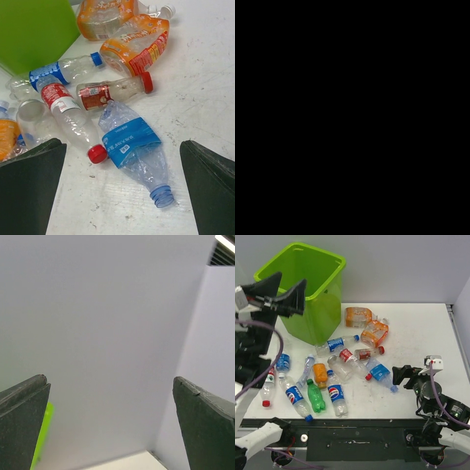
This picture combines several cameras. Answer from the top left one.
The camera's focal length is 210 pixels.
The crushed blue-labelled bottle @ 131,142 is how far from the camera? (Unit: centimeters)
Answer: 35.4 centimeters
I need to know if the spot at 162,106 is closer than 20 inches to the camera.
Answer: Yes
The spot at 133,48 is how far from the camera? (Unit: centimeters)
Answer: 42.7 centimeters
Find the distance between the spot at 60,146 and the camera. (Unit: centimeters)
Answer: 14.6 centimeters
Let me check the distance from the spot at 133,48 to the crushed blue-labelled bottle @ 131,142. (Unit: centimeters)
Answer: 19.5 centimeters
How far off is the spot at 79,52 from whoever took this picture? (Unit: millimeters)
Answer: 573 millimeters
